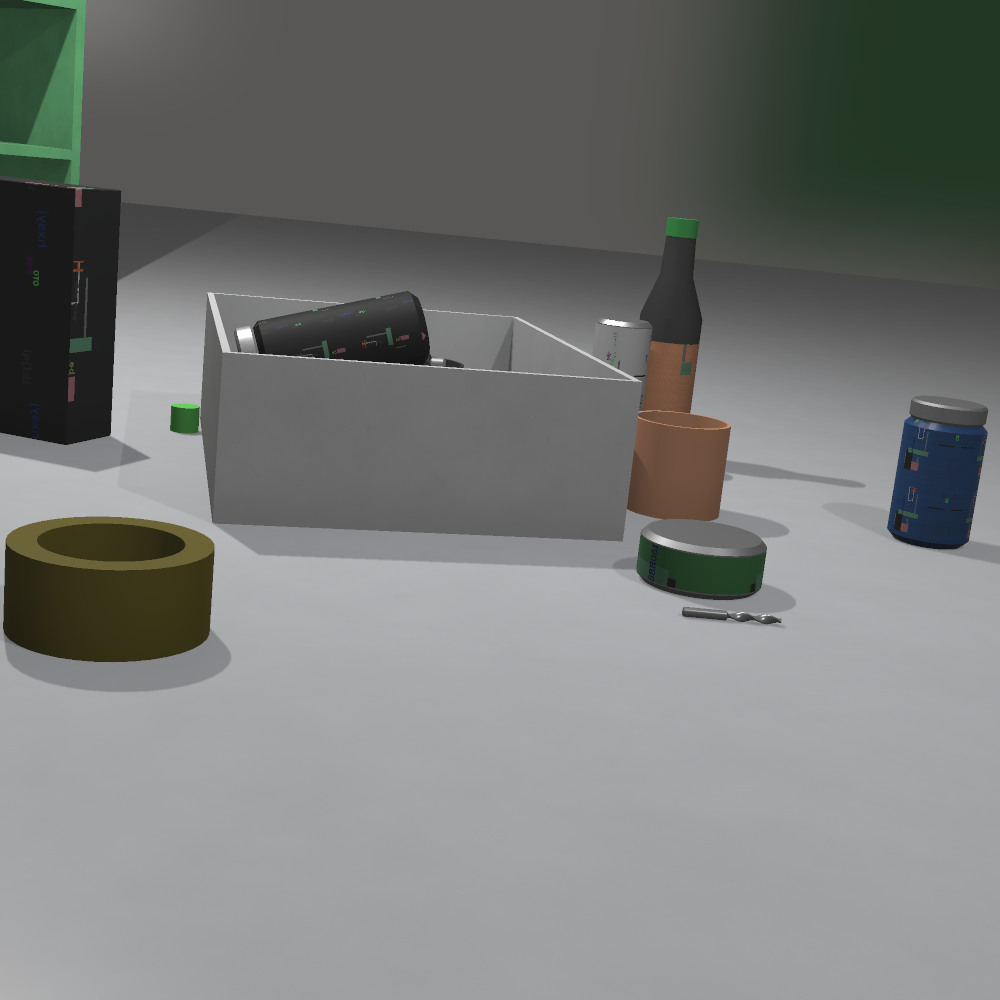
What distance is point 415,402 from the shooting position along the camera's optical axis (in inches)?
40.80

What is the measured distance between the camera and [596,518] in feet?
3.564

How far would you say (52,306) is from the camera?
3.960 ft

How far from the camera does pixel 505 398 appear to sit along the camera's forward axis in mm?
1050

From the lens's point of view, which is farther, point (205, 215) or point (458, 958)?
point (205, 215)

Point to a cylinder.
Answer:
(184, 418)

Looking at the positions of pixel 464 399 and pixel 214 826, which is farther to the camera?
pixel 464 399

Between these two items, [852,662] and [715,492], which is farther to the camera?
[715,492]

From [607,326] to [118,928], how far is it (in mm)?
948

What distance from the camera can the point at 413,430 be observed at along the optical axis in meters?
1.041

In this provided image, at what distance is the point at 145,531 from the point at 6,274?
499 millimetres

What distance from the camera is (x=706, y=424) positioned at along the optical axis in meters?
1.231

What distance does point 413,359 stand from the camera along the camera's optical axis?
3.919 ft

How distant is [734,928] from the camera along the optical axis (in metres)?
0.536

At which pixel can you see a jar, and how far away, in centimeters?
(938, 472), 115.7 centimeters

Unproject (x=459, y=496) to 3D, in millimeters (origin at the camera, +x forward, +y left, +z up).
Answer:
(1060, 29, 3)

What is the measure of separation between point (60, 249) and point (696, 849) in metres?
0.816

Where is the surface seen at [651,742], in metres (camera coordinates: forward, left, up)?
(0.707, -0.073, -0.116)

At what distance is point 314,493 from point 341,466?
2.7 cm
